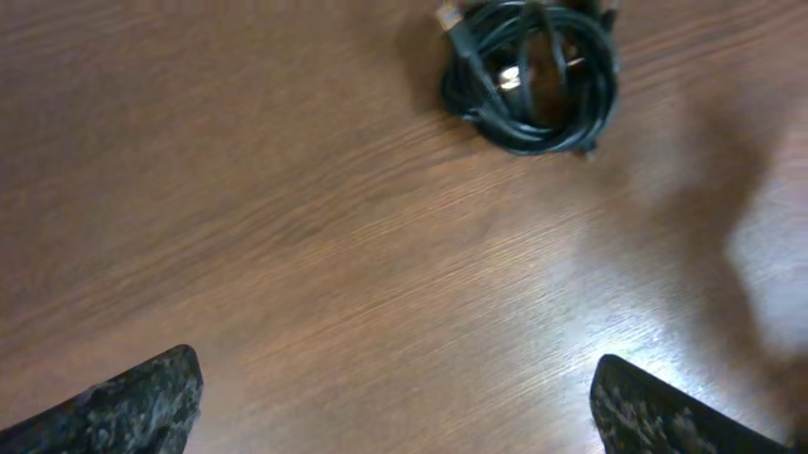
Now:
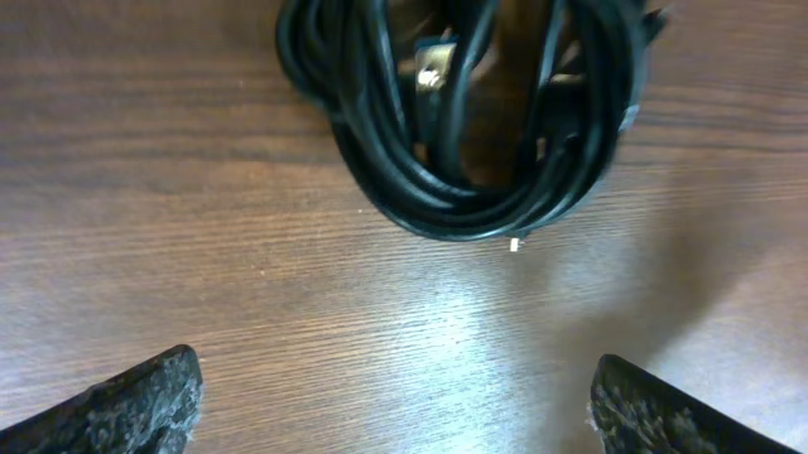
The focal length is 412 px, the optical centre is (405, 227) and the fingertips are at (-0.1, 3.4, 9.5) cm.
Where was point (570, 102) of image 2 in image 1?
[580, 70]
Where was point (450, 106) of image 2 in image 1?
[523, 91]
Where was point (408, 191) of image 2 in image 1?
[519, 137]
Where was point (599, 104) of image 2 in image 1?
[595, 64]
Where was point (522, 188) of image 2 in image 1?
[577, 118]
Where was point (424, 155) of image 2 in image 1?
[520, 120]
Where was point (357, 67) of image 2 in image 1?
[477, 92]
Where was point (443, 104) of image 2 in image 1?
[520, 92]
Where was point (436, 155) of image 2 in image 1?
[525, 117]
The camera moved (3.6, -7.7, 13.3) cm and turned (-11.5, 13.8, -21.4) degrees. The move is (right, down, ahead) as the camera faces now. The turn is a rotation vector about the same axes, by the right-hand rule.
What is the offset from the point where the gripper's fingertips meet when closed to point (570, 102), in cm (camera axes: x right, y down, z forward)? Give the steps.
Match in image 1: (580, 70)
Lens distortion: small
Corrected for the turn = (580, 70) rotated by (11.5, -13.8, 21.4) degrees = (542, 47)
Shift in y = 47 - 102 = -55 px
Pixels from centre = 47 - 227 = -180 px
Depth = (focal length × move down - pixels from centre × move ahead) / shift = (412 × (-7.7) - (-180) × 13.3) / (-55) = (-3172.4 - (-2394)) / (-55) = -778.4 / (-55) = 14.2 cm
Right of the camera = (x - centre x) × depth / focal length = (570 - 405) × 14.2 / 412 = 5.7 cm
Down from the camera = (y - centre y) × depth / focal length = (102 - 227) × 14.2 / 412 = -4.3 cm
Offset = (right, down, depth) - fingertips = (5.7, -4.3, 14.2) - (-0.1, 3.4, 9.5) = (5.8, -7.7, 4.7) cm
If I closed now, would that point be between the fingertips? no
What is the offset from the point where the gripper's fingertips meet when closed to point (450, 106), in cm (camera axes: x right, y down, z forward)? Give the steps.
Match in image 1: (523, 91)
Lens distortion: small
Corrected for the turn = (523, 91) rotated by (11.5, -13.8, 21.4) degrees = (485, 41)
Shift in y = 41 - 106 = -65 px
Pixels from centre = 41 - 227 = -186 px
Depth = (focal length × move down - pixels from centre × move ahead) / shift = (412 × (-7.7) - (-186) × 13.3) / (-65) = (-3172.4 - (-2473.8)) / (-65) = -698.6 / (-65) = 10.7 cm
Right of the camera = (x - centre x) × depth / focal length = (450 - 405) × 10.7 / 412 = 1.2 cm
Down from the camera = (y - centre y) × depth / focal length = (106 - 227) × 10.7 / 412 = -3.1 cm
Offset = (right, down, depth) - fingertips = (1.2, -3.1, 10.7) - (-0.1, 3.4, 9.5) = (1.3, -6.5, 1.2) cm
If I closed now, would that point be between the fingertips? no
